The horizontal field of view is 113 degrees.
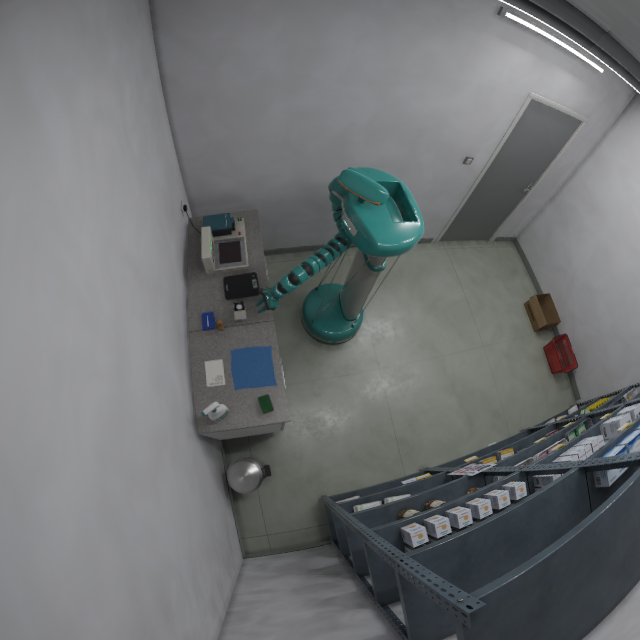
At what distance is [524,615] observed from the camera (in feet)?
1.313

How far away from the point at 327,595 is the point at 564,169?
409.9 centimetres

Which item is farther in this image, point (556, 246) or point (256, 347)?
point (556, 246)

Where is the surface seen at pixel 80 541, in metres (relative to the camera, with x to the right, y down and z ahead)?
(-0.460, 0.425, 0.398)

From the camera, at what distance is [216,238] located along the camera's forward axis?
2067 mm

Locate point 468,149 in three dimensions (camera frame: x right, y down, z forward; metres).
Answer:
(1.216, -1.396, 2.213)

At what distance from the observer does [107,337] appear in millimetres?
760

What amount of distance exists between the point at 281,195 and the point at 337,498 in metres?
2.389

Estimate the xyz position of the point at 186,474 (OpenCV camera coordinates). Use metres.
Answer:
(-0.595, 0.689, 1.250)

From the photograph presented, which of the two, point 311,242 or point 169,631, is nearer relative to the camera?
point 169,631

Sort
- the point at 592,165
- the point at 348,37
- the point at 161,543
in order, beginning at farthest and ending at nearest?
the point at 592,165, the point at 348,37, the point at 161,543

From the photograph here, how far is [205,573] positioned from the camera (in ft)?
3.437

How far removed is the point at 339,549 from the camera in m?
1.906

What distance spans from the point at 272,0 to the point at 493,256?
357.1 cm

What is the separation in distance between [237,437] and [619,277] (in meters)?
3.834

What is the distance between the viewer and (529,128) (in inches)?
78.54

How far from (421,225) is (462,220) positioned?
6.532ft

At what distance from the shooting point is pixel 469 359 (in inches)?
116.63

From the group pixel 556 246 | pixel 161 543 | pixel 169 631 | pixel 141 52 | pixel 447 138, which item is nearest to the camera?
pixel 169 631

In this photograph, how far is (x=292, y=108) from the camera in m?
1.702

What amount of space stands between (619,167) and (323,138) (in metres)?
2.890

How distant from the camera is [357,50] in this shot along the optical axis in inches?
54.23

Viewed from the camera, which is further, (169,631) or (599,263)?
(599,263)
